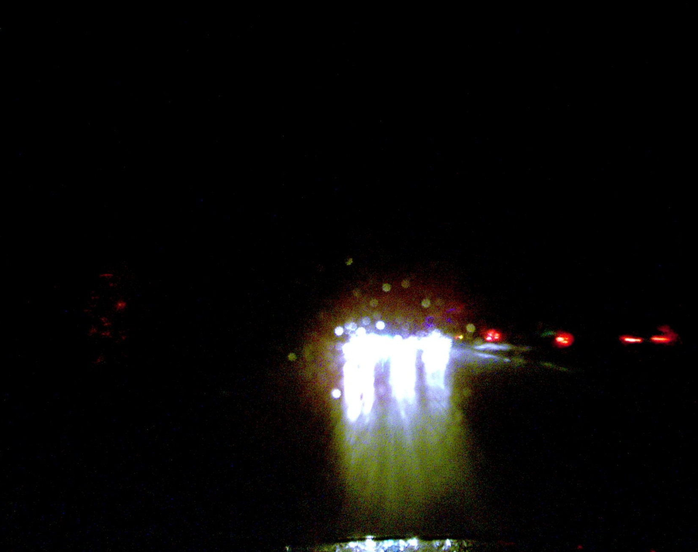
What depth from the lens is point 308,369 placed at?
2271 centimetres

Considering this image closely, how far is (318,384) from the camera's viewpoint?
14.9 metres

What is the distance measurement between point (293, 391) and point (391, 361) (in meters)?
14.5

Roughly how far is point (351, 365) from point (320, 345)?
26.5 metres

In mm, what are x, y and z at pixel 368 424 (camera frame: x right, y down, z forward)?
(362, 2882, 7302)

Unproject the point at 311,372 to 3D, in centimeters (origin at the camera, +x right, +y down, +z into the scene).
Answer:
(-198, 505, 2035)

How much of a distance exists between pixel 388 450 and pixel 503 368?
18.3 metres

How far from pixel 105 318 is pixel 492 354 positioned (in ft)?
77.7

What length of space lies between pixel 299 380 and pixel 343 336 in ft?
174

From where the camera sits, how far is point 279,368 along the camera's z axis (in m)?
24.6

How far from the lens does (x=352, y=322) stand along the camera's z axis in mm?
65690

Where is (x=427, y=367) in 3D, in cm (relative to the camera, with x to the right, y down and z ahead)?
(432, 496, 2054)

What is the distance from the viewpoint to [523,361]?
20483mm

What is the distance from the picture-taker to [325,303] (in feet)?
146

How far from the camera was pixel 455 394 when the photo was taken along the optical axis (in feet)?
35.2

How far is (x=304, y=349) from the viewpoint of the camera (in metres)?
38.8

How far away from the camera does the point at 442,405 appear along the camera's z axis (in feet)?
29.2
